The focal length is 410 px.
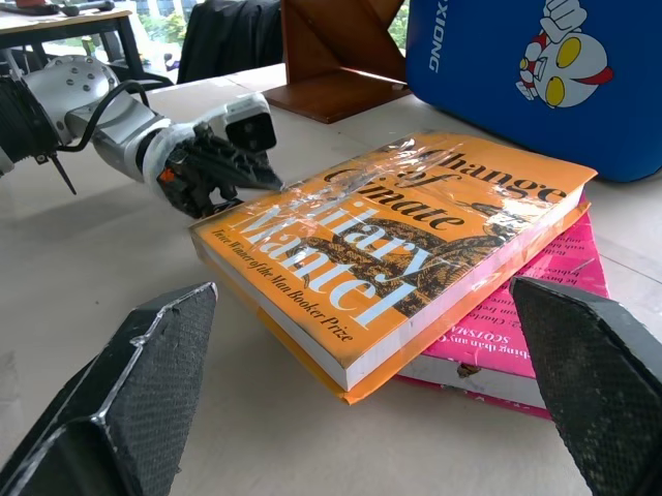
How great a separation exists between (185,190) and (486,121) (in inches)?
12.76

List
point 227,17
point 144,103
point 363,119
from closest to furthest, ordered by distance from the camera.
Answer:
1. point 144,103
2. point 363,119
3. point 227,17

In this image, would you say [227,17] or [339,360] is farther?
[227,17]

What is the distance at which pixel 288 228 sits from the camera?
23.9 cm

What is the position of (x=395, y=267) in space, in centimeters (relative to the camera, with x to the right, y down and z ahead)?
(3.4, 0.9, 19.8)

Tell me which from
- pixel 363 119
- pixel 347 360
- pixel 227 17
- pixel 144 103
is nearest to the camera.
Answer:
pixel 347 360

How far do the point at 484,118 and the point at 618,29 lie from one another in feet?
0.482

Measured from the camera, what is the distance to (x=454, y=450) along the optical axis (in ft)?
0.598

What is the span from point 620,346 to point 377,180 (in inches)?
8.72

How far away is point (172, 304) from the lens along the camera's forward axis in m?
0.079

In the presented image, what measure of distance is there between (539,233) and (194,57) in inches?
37.66

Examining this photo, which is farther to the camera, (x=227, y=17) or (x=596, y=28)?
(x=227, y=17)

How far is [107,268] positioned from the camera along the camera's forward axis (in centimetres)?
29.2

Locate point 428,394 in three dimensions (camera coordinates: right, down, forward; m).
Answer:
(0.051, 0.073, 0.203)

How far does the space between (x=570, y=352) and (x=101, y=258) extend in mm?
308

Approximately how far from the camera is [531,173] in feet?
0.871

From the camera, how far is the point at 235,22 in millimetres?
912

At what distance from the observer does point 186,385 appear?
3.23 inches

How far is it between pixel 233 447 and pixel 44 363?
12.8cm

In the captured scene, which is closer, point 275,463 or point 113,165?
point 275,463

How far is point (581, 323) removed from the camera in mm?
74

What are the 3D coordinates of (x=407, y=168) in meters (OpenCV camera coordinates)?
(0.057, -0.055, 0.287)

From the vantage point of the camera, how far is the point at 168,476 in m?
0.071
